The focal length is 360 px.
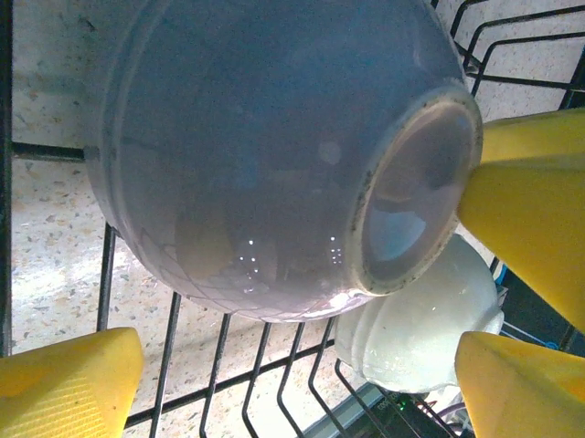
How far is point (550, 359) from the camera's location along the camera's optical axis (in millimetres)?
72

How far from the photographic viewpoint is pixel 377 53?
0.068 m

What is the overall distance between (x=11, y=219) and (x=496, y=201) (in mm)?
137

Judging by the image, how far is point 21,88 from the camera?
100 mm

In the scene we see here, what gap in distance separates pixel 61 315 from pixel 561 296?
153 mm

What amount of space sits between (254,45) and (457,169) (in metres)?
0.055

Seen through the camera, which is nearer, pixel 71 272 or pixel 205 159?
pixel 205 159

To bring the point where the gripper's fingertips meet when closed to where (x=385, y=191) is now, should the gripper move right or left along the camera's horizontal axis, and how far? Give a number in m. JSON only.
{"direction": "right", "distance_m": 0.018}

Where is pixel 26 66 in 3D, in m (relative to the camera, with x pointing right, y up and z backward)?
(-0.075, 0.043, -0.099)

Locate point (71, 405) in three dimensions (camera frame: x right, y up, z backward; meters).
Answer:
(-0.042, -0.036, -0.067)

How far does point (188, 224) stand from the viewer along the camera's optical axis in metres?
0.078

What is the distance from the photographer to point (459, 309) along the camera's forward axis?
0.646 feet

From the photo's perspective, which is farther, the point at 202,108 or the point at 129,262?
the point at 129,262

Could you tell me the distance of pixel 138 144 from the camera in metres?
0.079

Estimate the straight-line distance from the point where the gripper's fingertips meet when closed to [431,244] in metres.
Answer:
0.045

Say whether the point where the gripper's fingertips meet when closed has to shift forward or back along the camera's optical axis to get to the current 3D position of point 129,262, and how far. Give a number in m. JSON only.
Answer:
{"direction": "forward", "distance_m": 0.048}

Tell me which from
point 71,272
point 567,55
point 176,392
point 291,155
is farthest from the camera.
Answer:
point 567,55

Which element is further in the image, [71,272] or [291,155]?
[71,272]

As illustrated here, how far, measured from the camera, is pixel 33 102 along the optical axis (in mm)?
103

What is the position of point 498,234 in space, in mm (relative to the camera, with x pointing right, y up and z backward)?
(46, -3, -79)

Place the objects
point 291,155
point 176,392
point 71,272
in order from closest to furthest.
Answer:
point 291,155
point 71,272
point 176,392

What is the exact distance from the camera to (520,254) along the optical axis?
74 millimetres

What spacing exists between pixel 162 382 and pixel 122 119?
13.9 centimetres

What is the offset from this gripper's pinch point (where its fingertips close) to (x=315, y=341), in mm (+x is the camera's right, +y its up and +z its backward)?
(15, -54, -162)

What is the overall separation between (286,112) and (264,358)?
0.191 m

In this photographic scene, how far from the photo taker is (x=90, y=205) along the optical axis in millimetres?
123

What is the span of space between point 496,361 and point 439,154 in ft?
0.153
